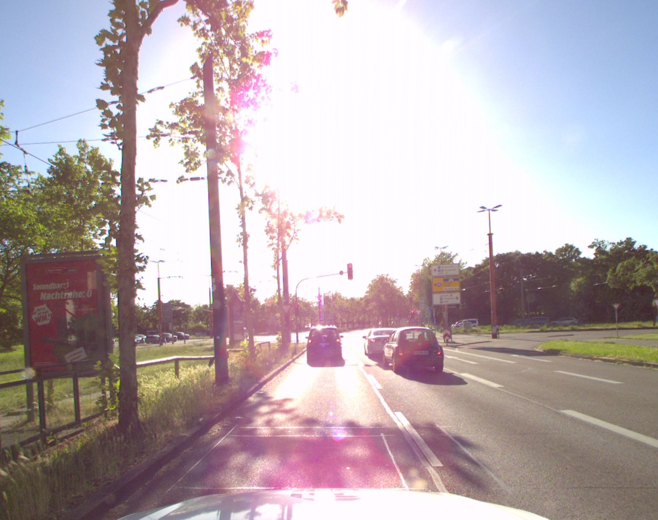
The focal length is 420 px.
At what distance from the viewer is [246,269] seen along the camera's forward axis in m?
15.5

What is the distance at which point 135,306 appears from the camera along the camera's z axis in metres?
5.67

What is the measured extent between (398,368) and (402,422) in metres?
7.39

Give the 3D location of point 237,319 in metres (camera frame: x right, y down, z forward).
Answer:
(-9.21, 5.92, 41.51)

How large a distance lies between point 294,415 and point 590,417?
4.85 m

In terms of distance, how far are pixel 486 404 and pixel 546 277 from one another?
241 feet

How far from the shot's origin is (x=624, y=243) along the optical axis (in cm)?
7519

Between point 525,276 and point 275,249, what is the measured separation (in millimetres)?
64770

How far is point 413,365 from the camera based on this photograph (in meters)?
14.2

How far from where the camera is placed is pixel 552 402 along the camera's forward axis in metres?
7.93

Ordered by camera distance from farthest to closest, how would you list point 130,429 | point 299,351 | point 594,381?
1. point 299,351
2. point 594,381
3. point 130,429

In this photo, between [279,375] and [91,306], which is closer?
[91,306]

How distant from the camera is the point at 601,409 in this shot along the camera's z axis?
718 cm

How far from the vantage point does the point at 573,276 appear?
240ft

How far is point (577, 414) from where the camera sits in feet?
22.5

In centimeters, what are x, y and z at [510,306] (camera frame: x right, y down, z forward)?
(3332, 873, 7797)

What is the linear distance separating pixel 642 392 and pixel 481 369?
5.63 meters

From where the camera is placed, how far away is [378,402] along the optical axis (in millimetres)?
8204

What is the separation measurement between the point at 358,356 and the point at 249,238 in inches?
368

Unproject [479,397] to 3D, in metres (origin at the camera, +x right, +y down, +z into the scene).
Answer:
(3.18, 2.85, 8.63)

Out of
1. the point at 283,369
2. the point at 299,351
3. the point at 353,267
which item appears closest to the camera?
the point at 283,369

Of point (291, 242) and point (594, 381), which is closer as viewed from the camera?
point (594, 381)

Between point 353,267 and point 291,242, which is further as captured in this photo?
point 353,267
